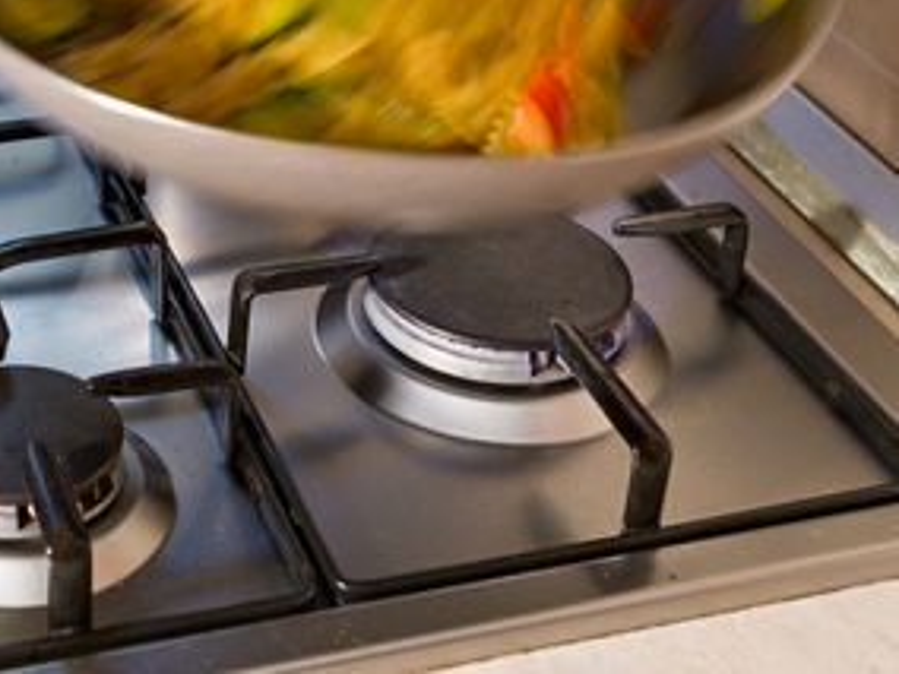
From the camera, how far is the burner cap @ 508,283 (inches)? That's 46.1in.
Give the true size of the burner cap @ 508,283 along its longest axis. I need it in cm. I'd say 10.3cm.
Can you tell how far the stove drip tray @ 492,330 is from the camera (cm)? It's 114.2cm away.
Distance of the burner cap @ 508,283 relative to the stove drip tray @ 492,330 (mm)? 35mm or so.
